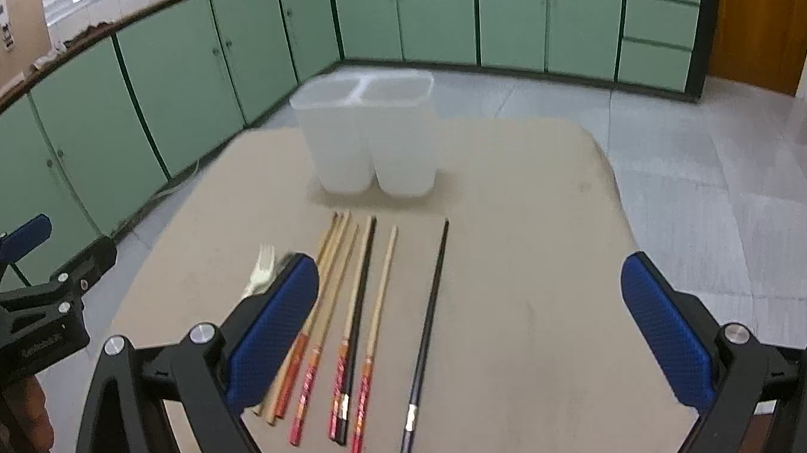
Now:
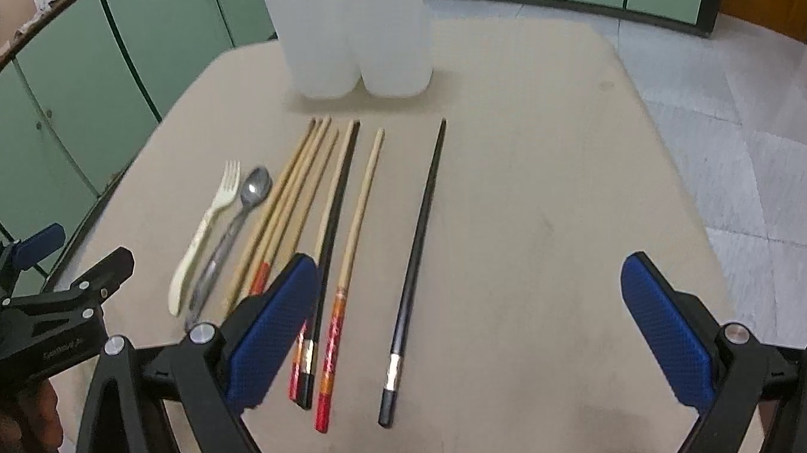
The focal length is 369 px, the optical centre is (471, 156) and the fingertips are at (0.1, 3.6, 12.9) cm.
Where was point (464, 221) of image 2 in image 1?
[464, 306]
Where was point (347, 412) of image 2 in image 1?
[375, 447]
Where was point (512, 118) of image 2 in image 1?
[504, 218]
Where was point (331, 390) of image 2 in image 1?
[362, 432]
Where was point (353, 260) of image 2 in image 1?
[377, 335]
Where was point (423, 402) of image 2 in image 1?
[435, 439]
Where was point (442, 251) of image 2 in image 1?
[448, 334]
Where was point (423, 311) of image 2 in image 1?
[434, 374]
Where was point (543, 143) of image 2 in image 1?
[529, 241]
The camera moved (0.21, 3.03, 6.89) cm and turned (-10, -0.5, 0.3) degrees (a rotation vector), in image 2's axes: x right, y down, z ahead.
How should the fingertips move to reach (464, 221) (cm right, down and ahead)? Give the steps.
Same point in image 1: (464, 306)
Lens distortion: too large to triangulate
Depth by eye ≈ 23.8 cm
Right of the camera = (x − centre x) × depth ÷ focal length = (464 − 471) × 23.8 ÷ 369 = -0.5 cm
Down from the camera = (y − centre y) × depth ÷ focal length = (221 − 156) × 23.8 ÷ 369 = 4.2 cm
Offset = (right, down, depth) − fingertips = (-0.5, 4.2, 23.8) − (0.1, 3.6, 12.9) = (-0.6, 0.6, 10.9) cm
Is that point where the fingertips would close? no
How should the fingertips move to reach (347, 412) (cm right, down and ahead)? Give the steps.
Same point in image 1: (375, 447)
Lens distortion: too large to triangulate
Depth by eye ≈ 15.0 cm
Right of the camera ≈ -6.5 cm
Down from the camera ≈ 13.4 cm
Offset = (right, down, depth) − fingertips = (-6.5, 13.4, 15.0) − (0.1, 3.6, 12.9) = (-6.6, 9.8, 2.1) cm
Is that point where the fingertips would close? no
